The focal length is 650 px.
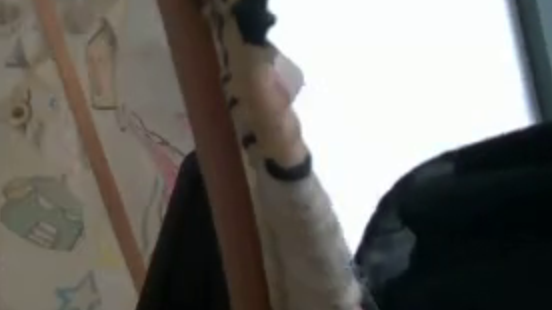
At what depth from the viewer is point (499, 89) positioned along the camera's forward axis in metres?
1.214

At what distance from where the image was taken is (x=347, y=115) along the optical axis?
1.103 metres

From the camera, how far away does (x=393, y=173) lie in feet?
3.647

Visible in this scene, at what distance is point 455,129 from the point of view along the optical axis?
116.8 cm

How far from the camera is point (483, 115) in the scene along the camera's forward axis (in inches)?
46.97

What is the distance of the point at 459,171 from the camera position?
2.519 ft
